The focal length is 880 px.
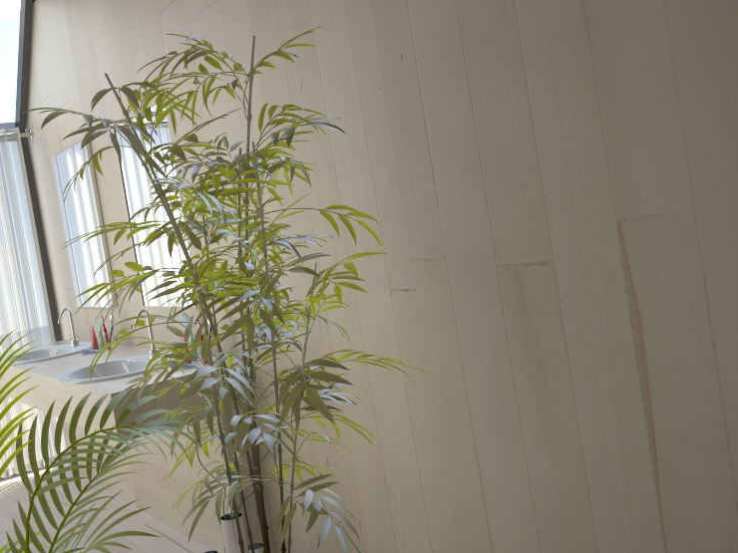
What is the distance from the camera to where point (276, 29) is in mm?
2755

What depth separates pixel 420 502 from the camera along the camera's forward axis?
8.40 feet

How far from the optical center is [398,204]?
2399mm

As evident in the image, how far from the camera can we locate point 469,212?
2172 millimetres

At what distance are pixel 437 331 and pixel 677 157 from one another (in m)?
0.87

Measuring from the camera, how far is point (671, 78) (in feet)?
5.43

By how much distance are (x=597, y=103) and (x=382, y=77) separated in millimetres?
725

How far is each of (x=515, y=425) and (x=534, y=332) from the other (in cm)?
26

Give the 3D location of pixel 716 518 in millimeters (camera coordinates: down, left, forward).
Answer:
(465, -666, 1752)

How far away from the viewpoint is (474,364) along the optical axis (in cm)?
226

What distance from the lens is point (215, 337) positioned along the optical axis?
2.06m

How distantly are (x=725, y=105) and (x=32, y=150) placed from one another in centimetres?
468

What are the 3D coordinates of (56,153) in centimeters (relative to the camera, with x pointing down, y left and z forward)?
(-70, 179, 494)

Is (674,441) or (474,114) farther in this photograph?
(474,114)

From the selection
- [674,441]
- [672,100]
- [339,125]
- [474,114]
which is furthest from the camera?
[339,125]

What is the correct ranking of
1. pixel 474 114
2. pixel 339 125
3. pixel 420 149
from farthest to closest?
pixel 339 125
pixel 420 149
pixel 474 114

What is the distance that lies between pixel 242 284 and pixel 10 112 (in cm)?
1396

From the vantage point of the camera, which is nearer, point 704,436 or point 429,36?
point 704,436

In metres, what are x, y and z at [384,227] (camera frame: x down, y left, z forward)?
(-0.14, -0.04, 2.47)

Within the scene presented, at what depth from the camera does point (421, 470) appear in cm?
253

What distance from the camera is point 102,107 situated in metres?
4.19

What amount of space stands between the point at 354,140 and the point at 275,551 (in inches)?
68.1
